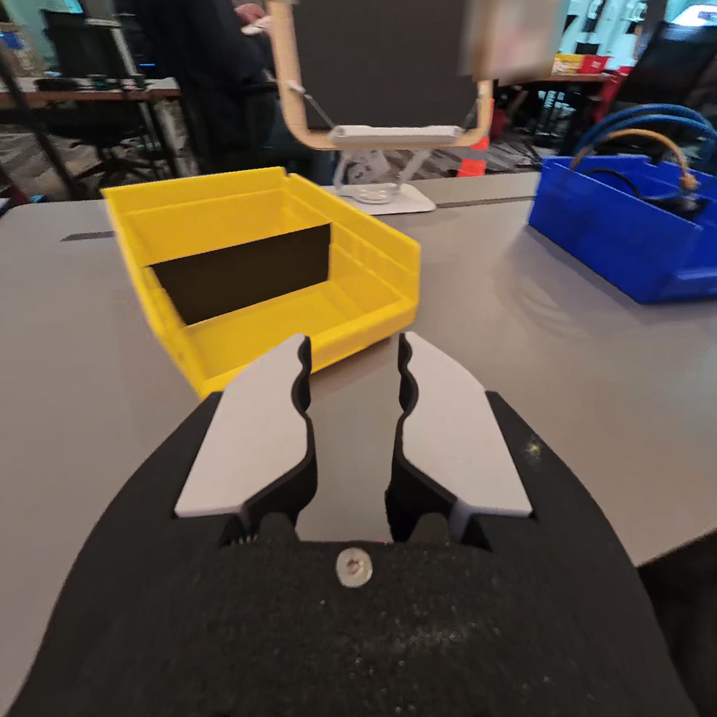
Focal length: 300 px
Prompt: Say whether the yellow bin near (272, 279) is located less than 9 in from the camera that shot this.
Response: no

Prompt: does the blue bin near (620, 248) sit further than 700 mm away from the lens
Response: no

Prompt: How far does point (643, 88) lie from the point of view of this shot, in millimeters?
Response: The estimated depth of point (643, 88) from the camera is 2059 mm.

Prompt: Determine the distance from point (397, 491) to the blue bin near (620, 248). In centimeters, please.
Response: The 3D distance between point (397, 491) and the blue bin near (620, 248) comes to 50.5 cm.

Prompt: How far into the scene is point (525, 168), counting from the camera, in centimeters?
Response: The distance between the lens and point (525, 168) is 323.6 cm.

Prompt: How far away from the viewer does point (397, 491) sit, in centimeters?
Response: Looking through the camera, point (397, 491) is about 7.6 cm away.

